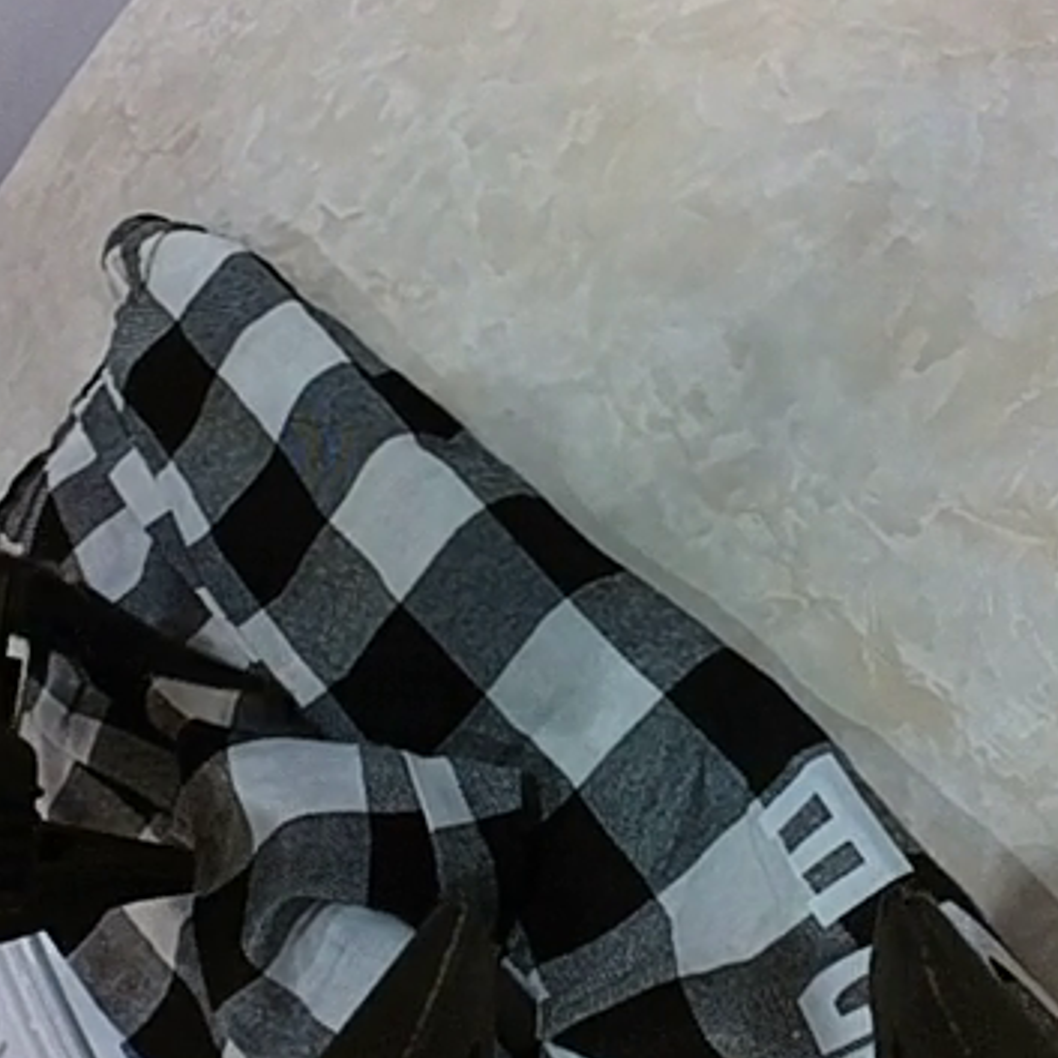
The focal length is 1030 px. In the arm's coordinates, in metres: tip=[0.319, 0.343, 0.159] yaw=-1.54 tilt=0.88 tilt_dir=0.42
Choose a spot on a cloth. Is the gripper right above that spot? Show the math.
Cloth: at (496, 723)
Where the gripper would land: (945, 845)
Error right in the image ≈ -0.115 m
Error up in the image ≈ 0.035 m
Image right, in the arm's axes = (cos(yaw), sin(yaw)) = (cos(-1.54), sin(-1.54)) = (0.031, -1.000)
Image up, in the arm's axes = (-sin(yaw), cos(yaw)) = (1.000, 0.031)
Move = error right · image right + error up · image up = -0.115 · (0.031, -1.000) + 0.035 · (1.000, 0.031) = (0.031, 0.116) m
Goal = tip + move = (0.319, 0.343) + (0.031, 0.116) = (0.350, 0.459) m
Distance to move = √(0.031² + 0.116²) = 0.120 m
Lined up (within 0.02 m)? 0.120 ≥ 0.02, so no
